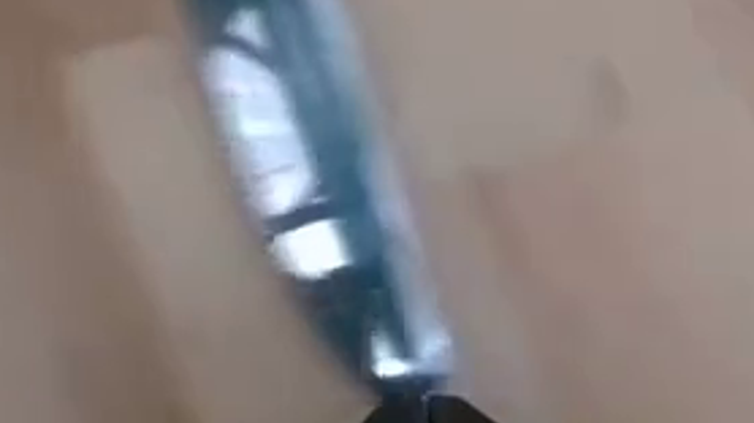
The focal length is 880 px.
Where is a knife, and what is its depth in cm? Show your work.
Pixel: (283, 147)
Opposite edges: (213, 115), (361, 70)
Apparent span = sqrt((361 - 213)**2 + (115 - 70)**2) = 155 px
Physical span ~ 2.2 cm
Distance from the camera = focal length * physical span / apparent span = 880 * 2.2 / 155 = 12.5 cm
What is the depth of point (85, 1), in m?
0.120
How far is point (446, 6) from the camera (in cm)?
12.7
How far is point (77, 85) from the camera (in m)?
0.119
